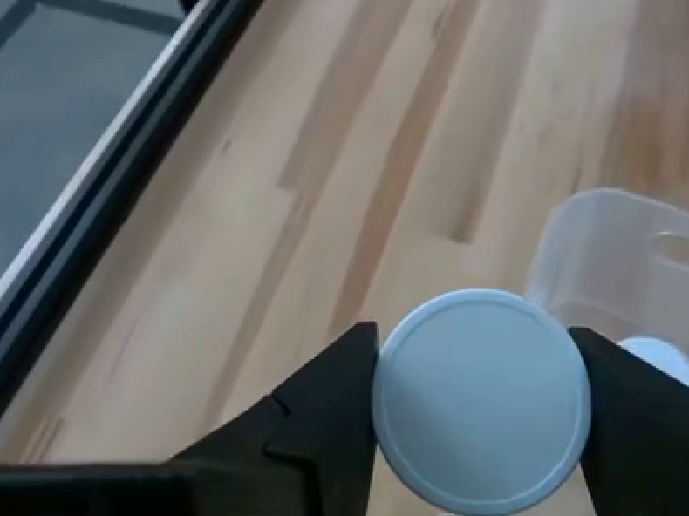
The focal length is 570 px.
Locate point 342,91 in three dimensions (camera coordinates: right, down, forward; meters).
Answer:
(0.000, -0.103, 0.352)

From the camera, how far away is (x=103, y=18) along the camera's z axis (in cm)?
180.8

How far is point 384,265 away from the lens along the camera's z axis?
293 mm

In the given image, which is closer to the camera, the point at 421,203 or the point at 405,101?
the point at 421,203

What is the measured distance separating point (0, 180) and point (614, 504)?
1.75 metres

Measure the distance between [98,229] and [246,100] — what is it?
0.11 meters

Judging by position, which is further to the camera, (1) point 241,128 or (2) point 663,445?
(1) point 241,128

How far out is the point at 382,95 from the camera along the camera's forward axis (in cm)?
34.7

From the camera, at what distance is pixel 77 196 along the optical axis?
31.9 centimetres

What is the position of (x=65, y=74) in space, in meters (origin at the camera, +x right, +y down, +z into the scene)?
(-0.775, -0.519, 1.717)

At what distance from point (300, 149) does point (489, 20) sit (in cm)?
15.8

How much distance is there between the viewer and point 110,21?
70.74 inches

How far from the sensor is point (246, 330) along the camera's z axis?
28.7 cm

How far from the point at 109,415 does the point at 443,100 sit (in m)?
0.25

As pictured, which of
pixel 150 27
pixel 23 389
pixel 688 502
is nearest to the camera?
pixel 688 502

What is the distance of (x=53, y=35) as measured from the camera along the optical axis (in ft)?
5.89

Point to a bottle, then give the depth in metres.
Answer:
(480,401), 0.085 metres

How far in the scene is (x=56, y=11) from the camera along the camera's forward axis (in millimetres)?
1847
